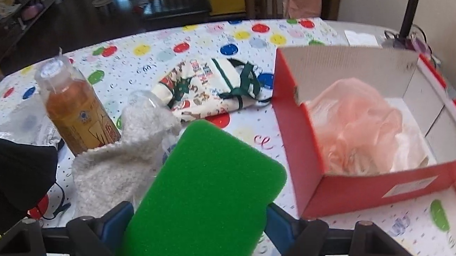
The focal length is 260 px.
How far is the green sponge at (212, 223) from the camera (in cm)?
13.8
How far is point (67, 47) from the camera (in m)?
2.282
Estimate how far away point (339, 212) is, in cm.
27.2
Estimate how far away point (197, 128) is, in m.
0.145
